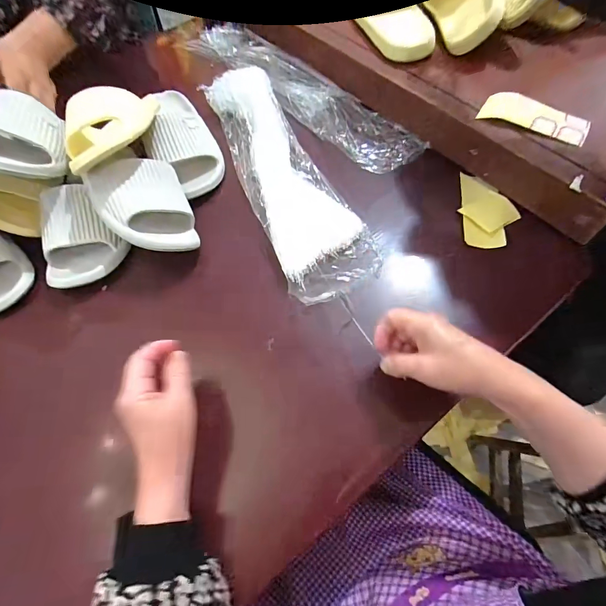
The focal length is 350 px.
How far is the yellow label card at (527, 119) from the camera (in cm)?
47.3
